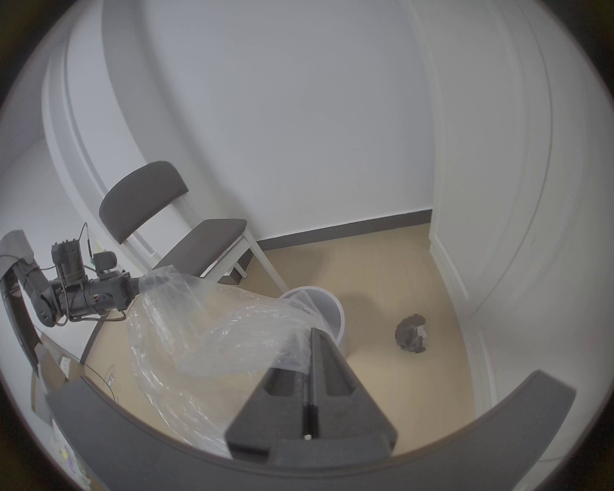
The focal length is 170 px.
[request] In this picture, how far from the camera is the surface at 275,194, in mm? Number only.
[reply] 842
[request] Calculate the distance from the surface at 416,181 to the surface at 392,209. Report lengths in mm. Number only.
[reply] 188
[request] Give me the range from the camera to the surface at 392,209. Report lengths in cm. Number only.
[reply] 79.9
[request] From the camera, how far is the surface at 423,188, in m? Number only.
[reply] 0.688
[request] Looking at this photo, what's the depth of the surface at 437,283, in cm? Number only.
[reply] 56.3
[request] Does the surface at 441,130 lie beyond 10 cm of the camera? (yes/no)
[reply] yes
